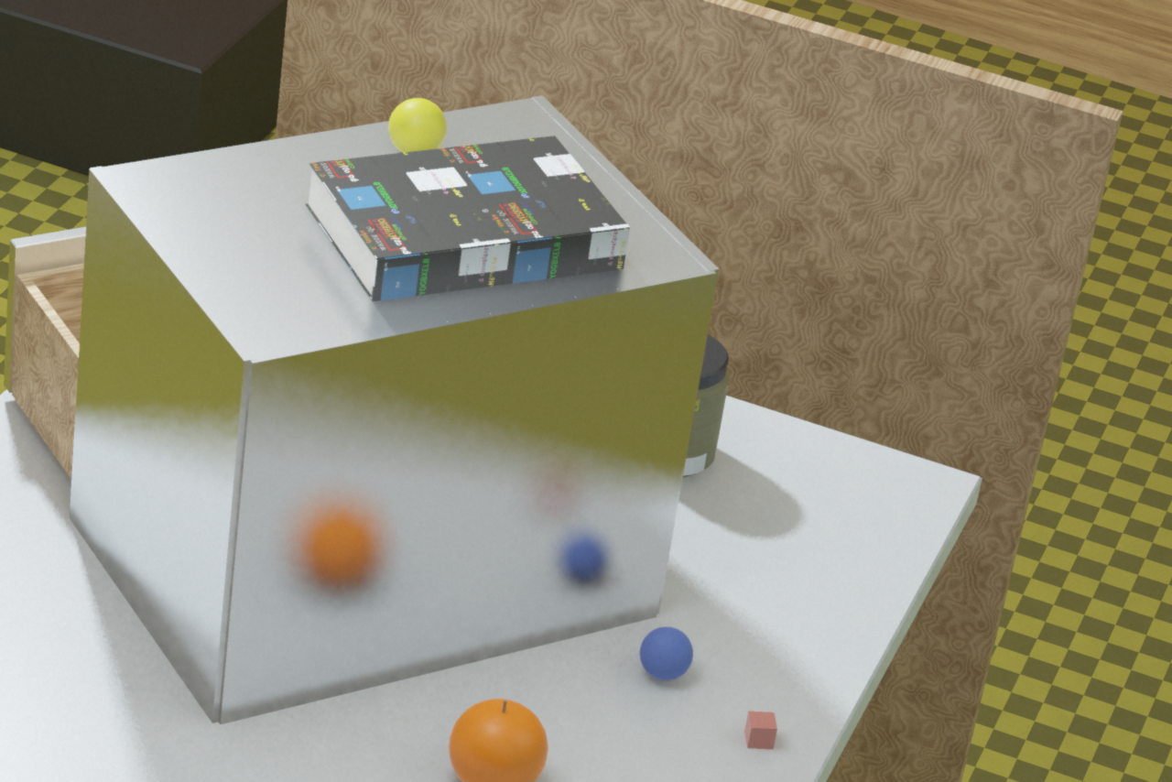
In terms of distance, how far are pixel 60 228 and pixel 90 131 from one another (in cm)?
16.2

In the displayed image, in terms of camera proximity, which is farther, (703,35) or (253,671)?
(703,35)

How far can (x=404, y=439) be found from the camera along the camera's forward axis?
7.994 feet

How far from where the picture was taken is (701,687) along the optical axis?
2605mm

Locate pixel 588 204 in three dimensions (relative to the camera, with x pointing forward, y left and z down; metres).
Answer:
(2.490, -0.002, -0.132)

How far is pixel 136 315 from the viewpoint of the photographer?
8.144 ft

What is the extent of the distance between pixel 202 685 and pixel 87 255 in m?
0.324

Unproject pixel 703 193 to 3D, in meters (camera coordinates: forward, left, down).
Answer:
(3.113, -0.104, -0.175)

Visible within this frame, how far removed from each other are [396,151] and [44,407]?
36.8 centimetres

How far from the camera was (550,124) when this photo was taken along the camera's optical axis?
8.697 feet

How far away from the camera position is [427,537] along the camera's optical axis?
2500mm

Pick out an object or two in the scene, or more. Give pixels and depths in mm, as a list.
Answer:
- book (465, 217): 2453 mm

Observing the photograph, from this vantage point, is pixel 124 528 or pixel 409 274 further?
pixel 124 528

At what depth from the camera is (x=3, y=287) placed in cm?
461.7

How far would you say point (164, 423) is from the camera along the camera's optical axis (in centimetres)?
247.4

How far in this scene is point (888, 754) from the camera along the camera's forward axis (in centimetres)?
333.8

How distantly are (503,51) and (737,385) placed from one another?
14.66 inches
